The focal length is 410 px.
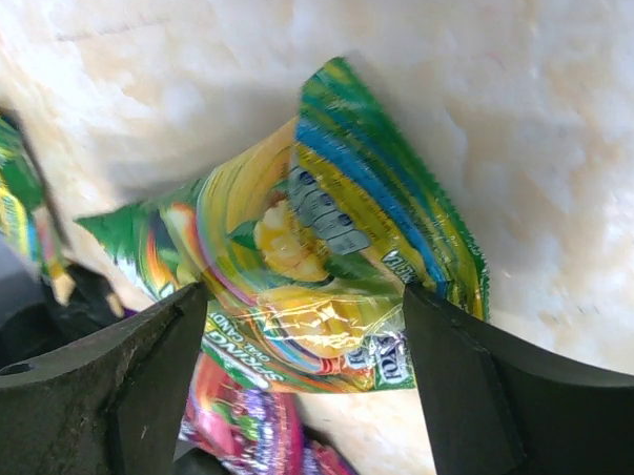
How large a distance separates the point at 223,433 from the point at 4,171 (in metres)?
0.207

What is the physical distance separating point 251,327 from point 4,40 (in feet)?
0.560

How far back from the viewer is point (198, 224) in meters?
0.145

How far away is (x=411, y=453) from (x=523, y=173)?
0.210 meters

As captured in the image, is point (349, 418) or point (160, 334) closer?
point (160, 334)

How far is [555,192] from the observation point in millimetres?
110

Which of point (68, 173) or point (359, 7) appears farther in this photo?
point (68, 173)

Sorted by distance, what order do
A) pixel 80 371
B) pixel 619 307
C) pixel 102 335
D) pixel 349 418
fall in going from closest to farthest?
pixel 80 371, pixel 102 335, pixel 619 307, pixel 349 418

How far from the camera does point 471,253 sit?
0.410ft

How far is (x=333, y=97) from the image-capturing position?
0.114 meters

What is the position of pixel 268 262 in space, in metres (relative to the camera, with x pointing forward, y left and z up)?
(0.133, 0.016, -0.008)

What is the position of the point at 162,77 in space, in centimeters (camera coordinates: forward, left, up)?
(15.2, 5.7, 5.9)

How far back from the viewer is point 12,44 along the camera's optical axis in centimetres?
18.3

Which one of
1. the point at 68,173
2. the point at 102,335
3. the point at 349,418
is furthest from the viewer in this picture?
the point at 349,418

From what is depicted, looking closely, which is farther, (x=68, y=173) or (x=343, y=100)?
(x=68, y=173)

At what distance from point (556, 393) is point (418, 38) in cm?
8.4

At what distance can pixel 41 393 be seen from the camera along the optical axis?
6.1cm

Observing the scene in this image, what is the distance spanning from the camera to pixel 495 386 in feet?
0.270

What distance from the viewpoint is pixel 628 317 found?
4.85 inches

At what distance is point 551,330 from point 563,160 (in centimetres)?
6.6

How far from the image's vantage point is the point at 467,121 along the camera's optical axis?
0.358ft

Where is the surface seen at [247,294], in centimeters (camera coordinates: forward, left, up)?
(14.5, 2.4, -2.0)

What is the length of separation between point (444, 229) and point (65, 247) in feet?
0.985
